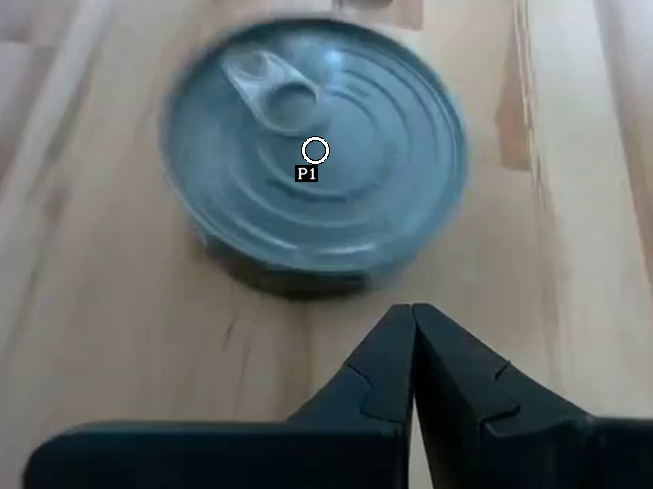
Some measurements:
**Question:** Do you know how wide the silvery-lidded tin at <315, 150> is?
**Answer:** 9 cm

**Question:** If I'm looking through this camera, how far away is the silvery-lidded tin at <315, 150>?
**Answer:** 14 cm

